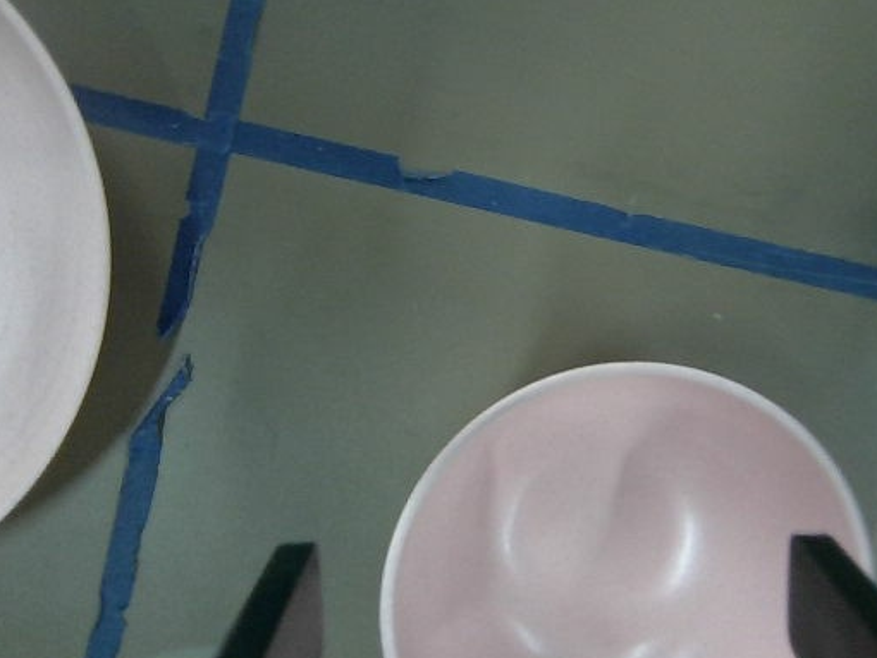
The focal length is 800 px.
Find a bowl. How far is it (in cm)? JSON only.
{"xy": [595, 536], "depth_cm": 24.8}
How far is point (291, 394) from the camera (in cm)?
24.3
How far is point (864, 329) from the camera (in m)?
0.247
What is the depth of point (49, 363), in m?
0.226
